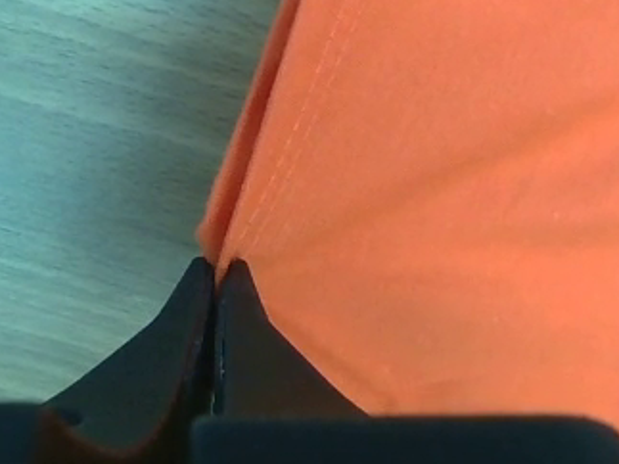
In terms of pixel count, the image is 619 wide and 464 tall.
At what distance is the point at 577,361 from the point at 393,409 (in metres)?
0.053

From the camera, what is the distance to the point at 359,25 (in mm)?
175

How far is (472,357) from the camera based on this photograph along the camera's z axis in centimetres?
21.0

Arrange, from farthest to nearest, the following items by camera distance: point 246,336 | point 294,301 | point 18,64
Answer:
1. point 294,301
2. point 18,64
3. point 246,336

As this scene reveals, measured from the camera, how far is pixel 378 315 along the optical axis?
199 millimetres

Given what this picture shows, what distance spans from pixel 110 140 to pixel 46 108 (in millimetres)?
17

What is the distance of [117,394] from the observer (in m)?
0.082

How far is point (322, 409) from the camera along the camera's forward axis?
79 millimetres

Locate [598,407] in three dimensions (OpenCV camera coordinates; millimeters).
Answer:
(82, 49, 222)

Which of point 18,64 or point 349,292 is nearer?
point 18,64

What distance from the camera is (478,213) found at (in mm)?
191

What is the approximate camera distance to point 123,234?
0.187 meters

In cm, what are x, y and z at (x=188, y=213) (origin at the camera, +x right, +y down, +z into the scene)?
(-3.1, -0.5, 18.8)

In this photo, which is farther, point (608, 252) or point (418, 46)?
point (608, 252)

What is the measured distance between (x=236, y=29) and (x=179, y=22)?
1.4cm

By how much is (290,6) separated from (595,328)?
120 mm

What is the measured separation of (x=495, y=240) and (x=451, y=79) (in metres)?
0.044

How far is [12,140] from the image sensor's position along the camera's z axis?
0.577 ft

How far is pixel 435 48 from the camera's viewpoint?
0.582 ft

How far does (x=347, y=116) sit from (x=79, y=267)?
0.255 ft

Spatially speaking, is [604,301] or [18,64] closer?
[18,64]

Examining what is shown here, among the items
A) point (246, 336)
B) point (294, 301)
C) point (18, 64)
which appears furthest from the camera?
point (294, 301)

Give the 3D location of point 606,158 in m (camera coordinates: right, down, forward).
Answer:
(0.073, -0.019, 0.191)
